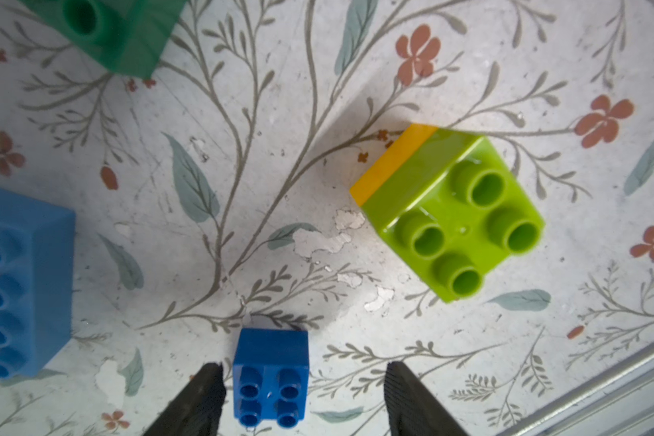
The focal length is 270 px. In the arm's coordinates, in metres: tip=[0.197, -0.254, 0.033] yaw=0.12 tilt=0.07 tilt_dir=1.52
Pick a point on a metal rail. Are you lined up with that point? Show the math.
Metal rail: pixel (609, 402)
Spot straight below the gripper: (310, 325)
Error right in the picture ≈ 0.156 m
Error up in the picture ≈ -0.050 m
Picture right, in the arm's axes = (cos(yaw), sin(yaw)) = (cos(0.12), sin(0.12)) = (0.993, 0.120)
Picture up, in the arm's axes = (-sin(yaw), cos(yaw)) = (-0.120, 0.993)
Move = error right × picture right + error up × picture up = 0.156 × (0.993, 0.120) + (-0.050) × (-0.120, 0.993) = (0.161, -0.031) m
Goal = tip + move = (0.197, -0.254) + (0.161, -0.031) = (0.358, -0.285) m
Length of the move = √(0.161² + (-0.031)²) = 0.164 m
Lined up (within 0.02 m)? 0.164 ≥ 0.02, so no
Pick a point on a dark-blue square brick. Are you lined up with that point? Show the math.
Dark-blue square brick: pixel (271, 378)
Spot straight below the gripper: (310, 325)
Error right in the picture ≈ -0.016 m
Error up in the picture ≈ -0.010 m
Picture right, in the arm's axes = (cos(yaw), sin(yaw)) = (cos(0.12), sin(0.12)) = (0.993, 0.120)
Picture up, in the arm's axes = (-sin(yaw), cos(yaw)) = (-0.120, 0.993)
Move = error right × picture right + error up × picture up = -0.016 × (0.993, 0.120) + (-0.010) × (-0.120, 0.993) = (-0.015, -0.012) m
Goal = tip + move = (0.197, -0.254) + (-0.015, -0.012) = (0.182, -0.266) m
Length of the move = √((-0.015)² + (-0.012)²) = 0.019 m
Lined up (within 0.02 m)? 0.019 < 0.02, so yes
